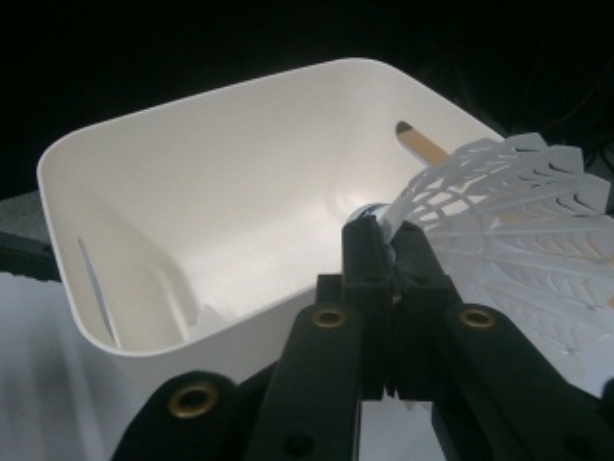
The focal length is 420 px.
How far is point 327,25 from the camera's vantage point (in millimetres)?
1303

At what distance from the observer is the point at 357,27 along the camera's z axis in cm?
135.3

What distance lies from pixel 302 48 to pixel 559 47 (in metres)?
0.77

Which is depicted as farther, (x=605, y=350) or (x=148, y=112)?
(x=605, y=350)

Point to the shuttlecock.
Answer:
[507, 221]

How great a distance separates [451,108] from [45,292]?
365 millimetres

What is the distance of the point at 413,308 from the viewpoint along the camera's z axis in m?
0.08

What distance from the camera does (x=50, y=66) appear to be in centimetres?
105.2

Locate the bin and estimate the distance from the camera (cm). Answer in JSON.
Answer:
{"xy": [219, 193], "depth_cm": 36.2}

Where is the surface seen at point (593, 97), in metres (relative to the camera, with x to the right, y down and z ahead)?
(0.876, -0.407, 1.203)

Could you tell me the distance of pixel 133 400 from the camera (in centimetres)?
30.3

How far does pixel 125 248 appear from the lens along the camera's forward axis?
0.33 metres

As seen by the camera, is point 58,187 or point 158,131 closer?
point 58,187

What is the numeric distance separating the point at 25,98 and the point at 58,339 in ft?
3.21

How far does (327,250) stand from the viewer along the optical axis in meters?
0.39

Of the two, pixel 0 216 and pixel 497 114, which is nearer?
pixel 0 216

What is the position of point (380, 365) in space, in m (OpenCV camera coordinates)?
(0.014, 0.026, 0.079)

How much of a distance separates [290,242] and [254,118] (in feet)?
0.41

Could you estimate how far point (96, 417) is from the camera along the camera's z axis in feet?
0.97
